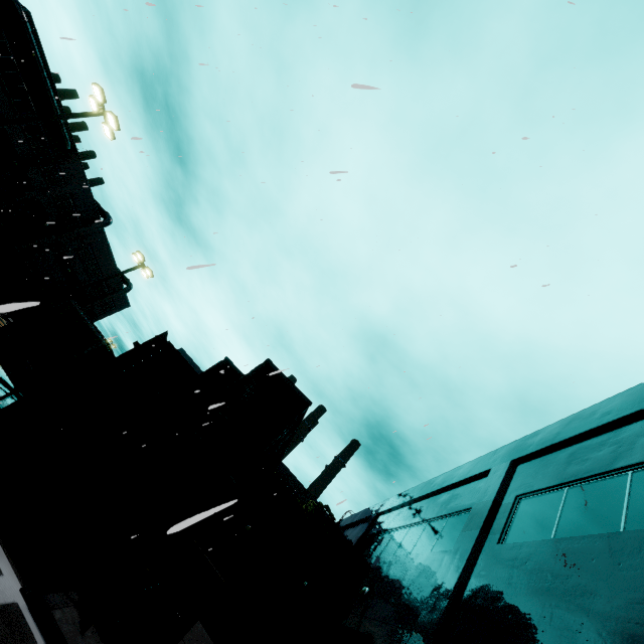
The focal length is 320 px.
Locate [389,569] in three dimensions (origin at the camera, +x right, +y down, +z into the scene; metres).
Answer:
(2.46, 8.95, 11.66)

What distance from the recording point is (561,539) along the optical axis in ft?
20.2

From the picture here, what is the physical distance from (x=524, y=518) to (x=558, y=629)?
312cm

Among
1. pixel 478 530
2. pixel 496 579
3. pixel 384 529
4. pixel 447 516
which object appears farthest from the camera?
pixel 384 529

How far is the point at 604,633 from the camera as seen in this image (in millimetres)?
4367

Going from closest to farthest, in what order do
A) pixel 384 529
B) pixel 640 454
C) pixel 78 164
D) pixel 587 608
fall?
pixel 587 608, pixel 640 454, pixel 384 529, pixel 78 164

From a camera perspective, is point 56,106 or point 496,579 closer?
point 496,579

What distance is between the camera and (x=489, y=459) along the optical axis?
36.3ft

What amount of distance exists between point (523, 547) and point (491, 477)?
10.6 ft

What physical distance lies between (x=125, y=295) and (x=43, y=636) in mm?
60452

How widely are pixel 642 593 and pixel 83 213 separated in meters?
56.1

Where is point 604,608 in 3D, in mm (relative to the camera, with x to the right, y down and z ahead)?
(4040, 4098, 4609)

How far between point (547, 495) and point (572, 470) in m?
0.86

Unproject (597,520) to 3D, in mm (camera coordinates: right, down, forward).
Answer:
(5135, 3708, 6008)

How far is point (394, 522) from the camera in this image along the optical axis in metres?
15.1

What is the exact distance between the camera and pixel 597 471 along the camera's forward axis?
675 centimetres

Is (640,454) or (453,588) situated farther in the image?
(453,588)

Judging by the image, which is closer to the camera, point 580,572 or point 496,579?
point 580,572

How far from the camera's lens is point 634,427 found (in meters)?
6.83

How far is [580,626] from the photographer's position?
15.4 ft

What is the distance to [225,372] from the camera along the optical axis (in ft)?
56.2

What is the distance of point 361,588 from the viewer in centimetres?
1249

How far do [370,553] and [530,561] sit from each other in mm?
10720
